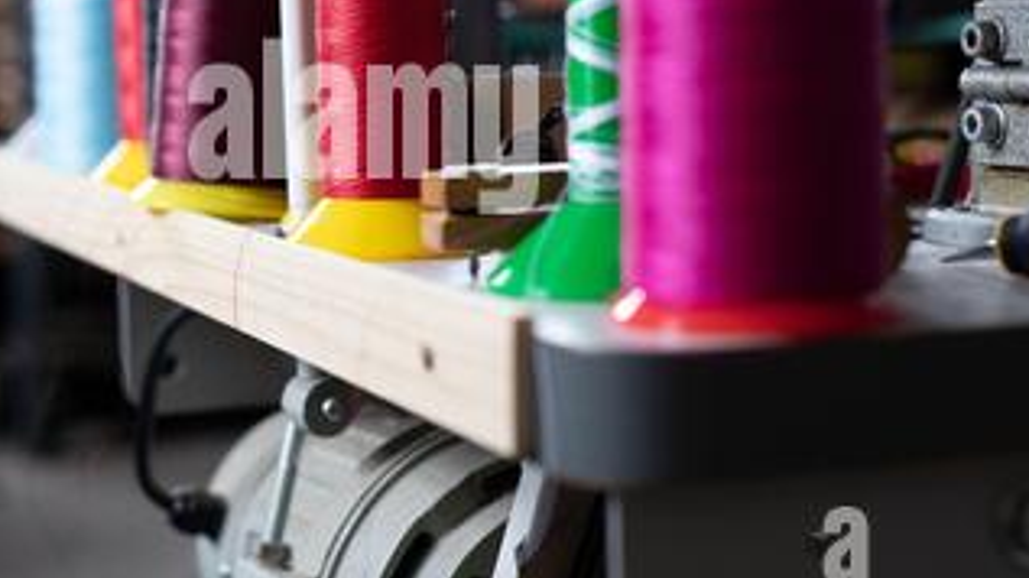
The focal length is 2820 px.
Which is further into the scene, the metal machine part at 361,524 or the blue thread spool at 76,60?
1: the blue thread spool
2: the metal machine part

1

Say the depth of the black cable.
1: 3.3 ft
2: 5.4 ft

2

quick check: the red thread spool at 754,82 or the wooden board closer to cam?
1: the wooden board
2: the red thread spool

2

Find the distance between the green thread spool at 592,89 and the camera.
1: 1.0 ft
2: 3.6 ft
3: 1.9 ft
4: 0.6 ft

2

Checking: how far is the blue thread spool at 76,60 from the red thread spool at 754,82?
1: 1.8 ft
2: 2.5 ft

2

